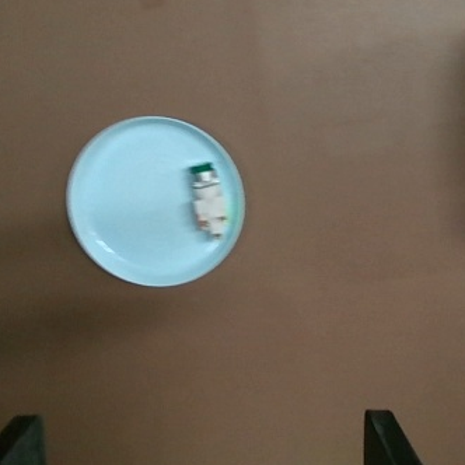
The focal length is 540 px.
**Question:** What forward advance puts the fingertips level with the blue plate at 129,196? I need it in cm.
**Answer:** ~43.0 cm

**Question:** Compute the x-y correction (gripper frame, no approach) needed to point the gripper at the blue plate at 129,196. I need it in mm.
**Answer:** left 111 mm, up 50 mm

